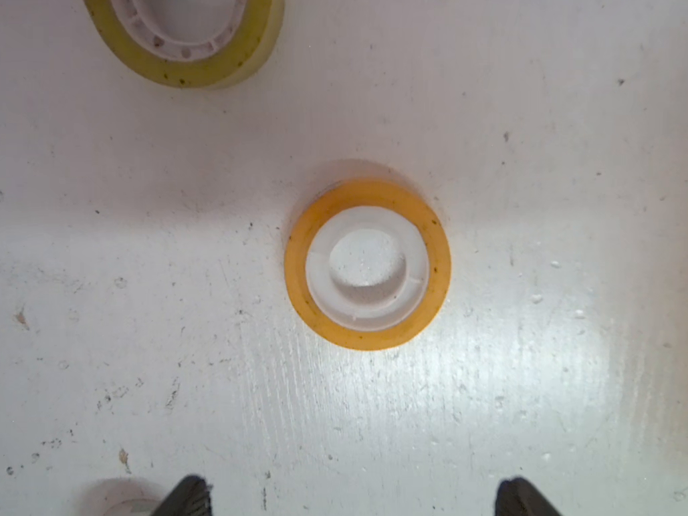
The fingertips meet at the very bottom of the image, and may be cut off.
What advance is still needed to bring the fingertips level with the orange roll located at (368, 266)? I'd say 7.0 cm.
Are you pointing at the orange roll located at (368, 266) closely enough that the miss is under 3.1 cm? Yes
